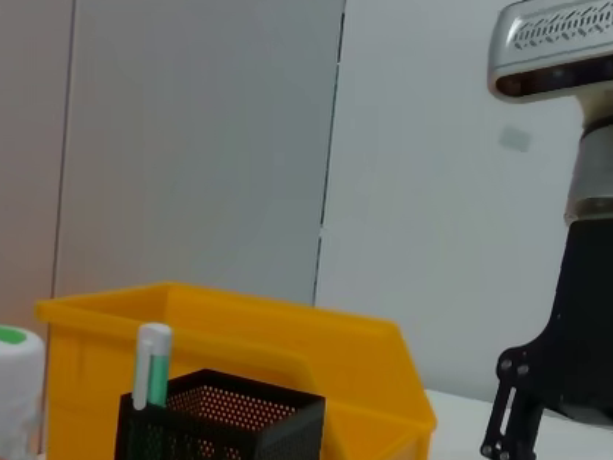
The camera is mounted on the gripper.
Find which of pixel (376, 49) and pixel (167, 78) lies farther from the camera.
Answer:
pixel (376, 49)
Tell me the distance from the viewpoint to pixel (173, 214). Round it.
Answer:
approx. 73 centimeters
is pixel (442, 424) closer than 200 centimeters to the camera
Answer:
yes
